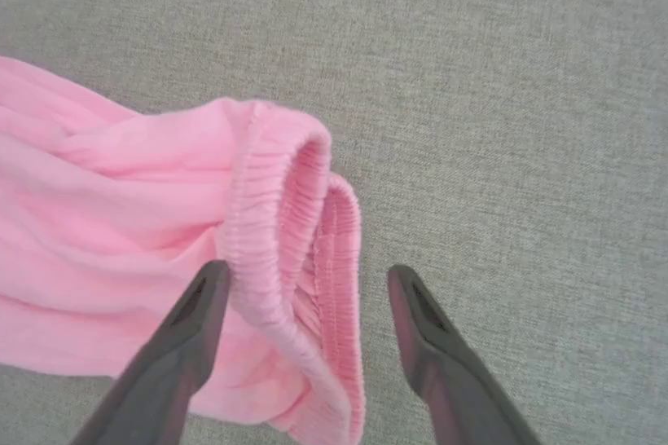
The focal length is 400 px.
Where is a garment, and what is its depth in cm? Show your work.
Pixel: (4, 214)
Edge pixels: (40, 371), (102, 97)
Apparent span = √((102 − 40)² + (371 − 97)²) = 281 px
Physical span ≈ 12.7 cm
Distance = focal length × physical span ÷ apparent span = 400 × 12.7 ÷ 281 = 18.1 cm
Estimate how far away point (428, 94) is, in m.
0.157
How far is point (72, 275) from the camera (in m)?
0.174
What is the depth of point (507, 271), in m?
0.145
